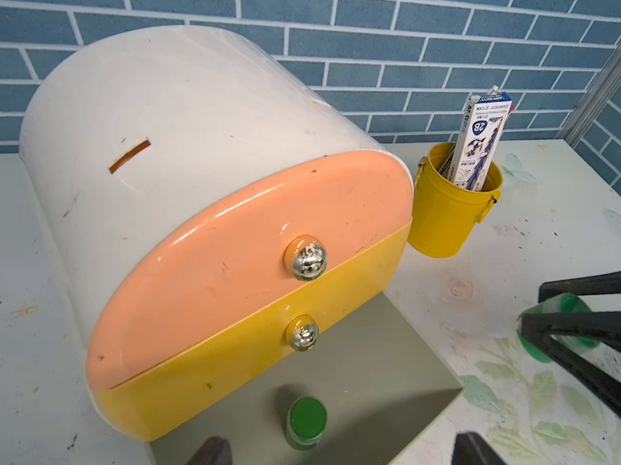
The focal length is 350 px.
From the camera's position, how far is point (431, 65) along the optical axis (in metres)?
0.574

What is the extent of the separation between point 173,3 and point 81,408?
0.425 m

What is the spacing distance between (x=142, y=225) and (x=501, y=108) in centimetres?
38.1

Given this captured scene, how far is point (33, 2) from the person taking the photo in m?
0.427

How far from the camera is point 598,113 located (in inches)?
27.51

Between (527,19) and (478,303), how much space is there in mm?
451

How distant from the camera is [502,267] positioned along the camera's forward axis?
0.479m

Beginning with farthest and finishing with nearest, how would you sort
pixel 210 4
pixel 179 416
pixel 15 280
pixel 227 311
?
pixel 210 4, pixel 15 280, pixel 179 416, pixel 227 311

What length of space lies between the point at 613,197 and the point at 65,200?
2.694 ft

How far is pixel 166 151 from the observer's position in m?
0.179

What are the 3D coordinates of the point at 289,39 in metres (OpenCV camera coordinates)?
(-0.028, -0.252, 0.503)

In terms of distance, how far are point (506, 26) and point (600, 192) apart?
34.2cm

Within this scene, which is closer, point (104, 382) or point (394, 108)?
point (104, 382)

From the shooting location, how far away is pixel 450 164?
1.466ft

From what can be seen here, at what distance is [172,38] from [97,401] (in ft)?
0.692

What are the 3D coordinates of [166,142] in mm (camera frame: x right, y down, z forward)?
(-70, -41, 181)

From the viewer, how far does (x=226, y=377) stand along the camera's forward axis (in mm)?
234

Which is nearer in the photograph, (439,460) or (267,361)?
(267,361)

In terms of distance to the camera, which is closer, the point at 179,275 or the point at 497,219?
the point at 179,275

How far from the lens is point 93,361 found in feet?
0.537

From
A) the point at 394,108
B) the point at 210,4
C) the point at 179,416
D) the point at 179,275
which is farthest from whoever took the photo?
the point at 394,108

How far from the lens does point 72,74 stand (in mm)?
235

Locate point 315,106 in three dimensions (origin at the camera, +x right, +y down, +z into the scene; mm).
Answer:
(4, -70, 213)
